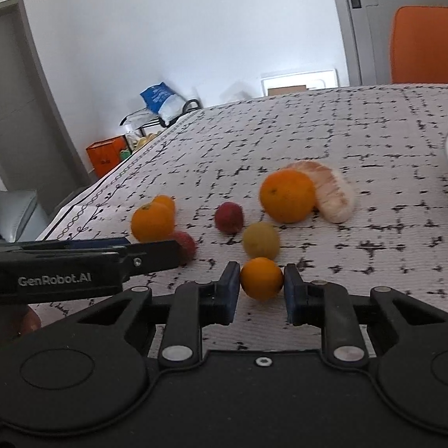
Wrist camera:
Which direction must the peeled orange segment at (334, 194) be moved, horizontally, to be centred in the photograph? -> left
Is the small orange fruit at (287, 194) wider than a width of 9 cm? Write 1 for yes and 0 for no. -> 0
